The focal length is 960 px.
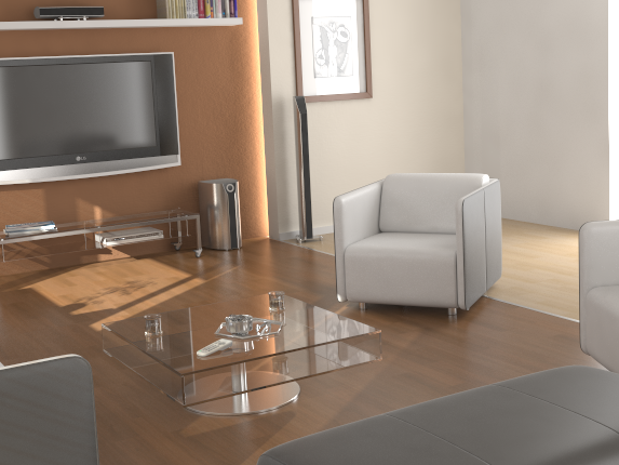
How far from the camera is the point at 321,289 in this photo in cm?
608

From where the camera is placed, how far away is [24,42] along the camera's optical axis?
6.84m

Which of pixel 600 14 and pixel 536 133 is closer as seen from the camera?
pixel 600 14

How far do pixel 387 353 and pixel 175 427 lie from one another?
1.25m

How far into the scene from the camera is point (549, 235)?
7510mm

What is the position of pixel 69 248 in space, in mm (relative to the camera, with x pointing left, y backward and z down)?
(1729, -6924, 111)

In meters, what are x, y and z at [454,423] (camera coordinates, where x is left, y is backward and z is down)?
(-0.42, -2.82, 0.55)

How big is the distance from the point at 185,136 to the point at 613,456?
5.42 meters

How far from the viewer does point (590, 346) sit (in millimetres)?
4226

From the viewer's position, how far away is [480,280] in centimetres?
544

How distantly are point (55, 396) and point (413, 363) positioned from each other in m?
2.26

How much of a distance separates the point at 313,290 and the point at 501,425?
3.32m

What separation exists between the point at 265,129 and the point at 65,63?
171 cm

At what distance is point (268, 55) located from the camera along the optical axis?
24.9ft

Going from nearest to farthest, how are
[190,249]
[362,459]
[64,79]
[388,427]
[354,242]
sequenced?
[362,459], [388,427], [354,242], [64,79], [190,249]

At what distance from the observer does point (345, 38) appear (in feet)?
26.0

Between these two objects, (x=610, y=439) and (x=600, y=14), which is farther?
(x=600, y=14)

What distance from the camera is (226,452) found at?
3587 millimetres

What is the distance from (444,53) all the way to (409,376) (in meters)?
4.77

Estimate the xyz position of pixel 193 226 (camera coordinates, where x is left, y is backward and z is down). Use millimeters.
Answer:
(929, -7710, -49)

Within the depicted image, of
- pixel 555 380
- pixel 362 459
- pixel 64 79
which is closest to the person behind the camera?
pixel 362 459

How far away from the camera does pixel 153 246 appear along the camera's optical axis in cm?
755

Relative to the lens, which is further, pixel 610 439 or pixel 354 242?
pixel 354 242
